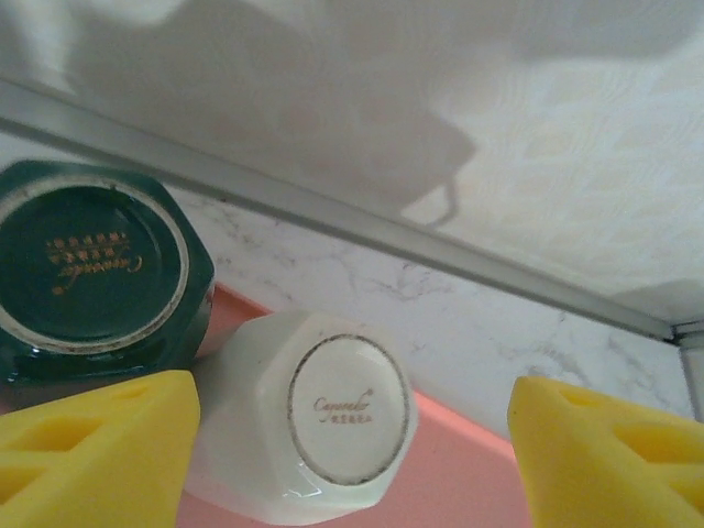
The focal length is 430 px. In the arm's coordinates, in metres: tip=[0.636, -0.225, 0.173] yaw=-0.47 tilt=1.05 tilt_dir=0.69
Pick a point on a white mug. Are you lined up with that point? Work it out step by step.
White mug: pixel (309, 424)
Where the gripper would land if lowered vertically: (281, 406)
Offset right in the image ≈ 0.009 m
Offset up in the image ≈ -0.005 m
Image right, in the arm's axes = (cos(yaw), sin(yaw)) = (cos(-0.47), sin(-0.47)) = (0.892, -0.453)
Image up, in the arm's axes = (-sin(yaw), cos(yaw)) = (0.453, 0.892)
Move = offset right * image right + offset up * image up = 0.009 * (0.892, -0.453) + (-0.005) * (0.453, 0.892) = (0.006, -0.009) m
Target = tip + move = (0.636, -0.225) + (0.006, -0.009) = (0.642, -0.234) m
Distance to move = sqrt(0.006^2 + (-0.009)^2) = 0.011 m
Lined up (within 0.02 m)? 0.011 < 0.02, so yes
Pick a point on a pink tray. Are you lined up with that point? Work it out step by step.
Pink tray: pixel (458, 481)
Where the gripper would land if lowered vertically: (281, 406)
Offset right in the image ≈ 0.186 m
Offset up in the image ≈ -0.032 m
Image right, in the arm's axes = (cos(yaw), sin(yaw)) = (cos(-0.47), sin(-0.47)) = (0.892, -0.453)
Image up, in the arm's axes = (-sin(yaw), cos(yaw)) = (0.453, 0.892)
Move = offset right * image right + offset up * image up = 0.186 * (0.892, -0.453) + (-0.032) * (0.453, 0.892) = (0.151, -0.113) m
Target = tip + move = (0.636, -0.225) + (0.151, -0.113) = (0.787, -0.338) m
Distance to move = sqrt(0.151^2 + (-0.113)^2) = 0.189 m
Lined up (within 0.02 m)? 0.189 >= 0.02, so no
